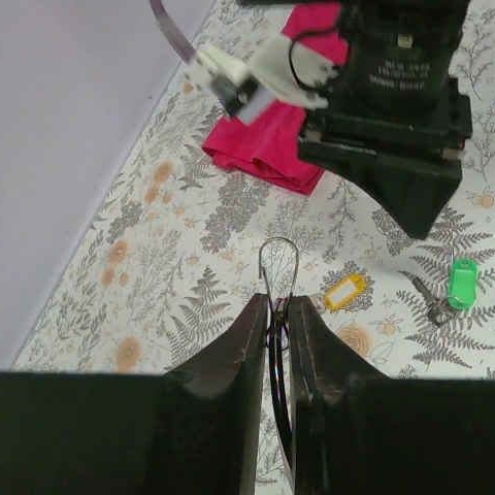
Q1. Check the length of the green key at (x=461, y=298). Use a full sentence.
A1. In the real world, the longest dimension of the green key at (x=461, y=298) is about 4.8 cm.

Q2. As seen in the photo, which lies farther from the camera: the red cloth at (x=261, y=149) or the green key at (x=461, y=298)? Use a full sentence.
A2. Given the red cloth at (x=261, y=149) and the green key at (x=461, y=298), the farther one from the lens is the red cloth.

